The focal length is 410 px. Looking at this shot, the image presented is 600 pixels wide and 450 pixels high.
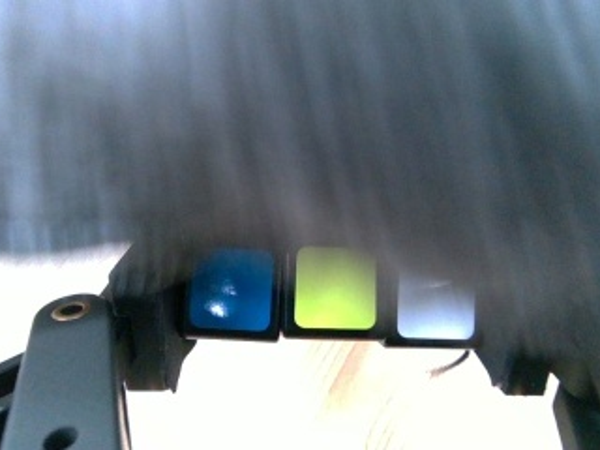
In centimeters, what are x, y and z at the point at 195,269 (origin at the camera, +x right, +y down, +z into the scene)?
(-2.1, 0.9, 8.2)

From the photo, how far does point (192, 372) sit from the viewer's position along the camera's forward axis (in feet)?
0.599

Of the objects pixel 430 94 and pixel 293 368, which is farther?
pixel 293 368

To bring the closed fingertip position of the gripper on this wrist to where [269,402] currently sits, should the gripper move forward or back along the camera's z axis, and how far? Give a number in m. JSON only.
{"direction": "forward", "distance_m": 0.058}

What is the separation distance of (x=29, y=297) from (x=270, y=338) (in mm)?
201

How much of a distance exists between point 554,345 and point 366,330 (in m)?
0.033

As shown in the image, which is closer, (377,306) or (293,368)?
(377,306)

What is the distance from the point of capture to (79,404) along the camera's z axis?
0.051m

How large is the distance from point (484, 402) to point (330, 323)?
0.356ft

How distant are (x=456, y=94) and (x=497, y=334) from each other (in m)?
0.048

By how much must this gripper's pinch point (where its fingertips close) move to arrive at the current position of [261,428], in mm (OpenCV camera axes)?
(-19, 81, 53)

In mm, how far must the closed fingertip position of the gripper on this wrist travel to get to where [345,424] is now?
93

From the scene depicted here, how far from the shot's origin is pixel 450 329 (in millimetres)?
86

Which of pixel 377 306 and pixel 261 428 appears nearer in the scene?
pixel 377 306

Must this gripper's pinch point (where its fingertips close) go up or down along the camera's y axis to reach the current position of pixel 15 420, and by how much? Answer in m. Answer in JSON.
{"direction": "down", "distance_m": 0.022}

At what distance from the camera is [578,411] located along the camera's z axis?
6.7 centimetres

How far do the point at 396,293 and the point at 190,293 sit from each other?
0.139 feet

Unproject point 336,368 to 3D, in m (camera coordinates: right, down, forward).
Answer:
(0.015, 0.061, 0.174)

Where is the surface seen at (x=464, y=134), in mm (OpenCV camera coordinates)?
(24, -13, 61)

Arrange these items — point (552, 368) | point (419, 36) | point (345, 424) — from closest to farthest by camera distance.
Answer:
point (419, 36) → point (552, 368) → point (345, 424)

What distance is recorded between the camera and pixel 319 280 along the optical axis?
0.084 meters

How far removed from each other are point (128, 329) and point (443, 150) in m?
0.062

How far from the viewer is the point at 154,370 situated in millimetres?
76

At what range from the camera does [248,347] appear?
18.5cm

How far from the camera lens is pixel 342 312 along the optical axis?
8.4 cm

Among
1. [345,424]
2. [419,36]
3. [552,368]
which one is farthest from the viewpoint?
[345,424]

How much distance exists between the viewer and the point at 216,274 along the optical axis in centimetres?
8.2
